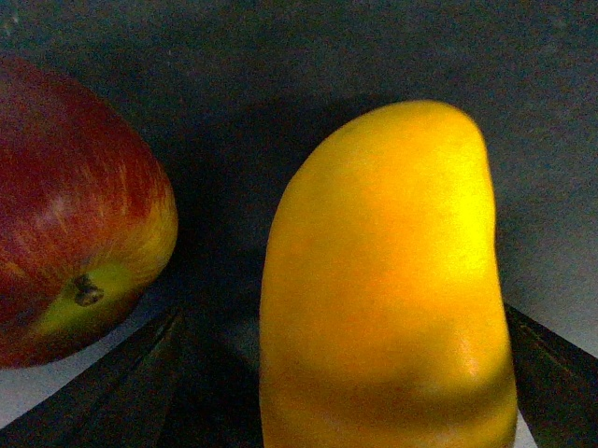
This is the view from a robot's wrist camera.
Question: What is the separation between the fingertips and the red fruit near (75,215)? I need it in mm.
Answer: 65

Question: Which horizontal and vertical shift centers the end effector on the yellow-orange mango near (388,280)? I need it in mm. Count right and down as positive.
Answer: 9, -26

Question: If I'm looking through this camera, how far away is the yellow-orange mango near (388,280)? I need it in mm.
Answer: 70

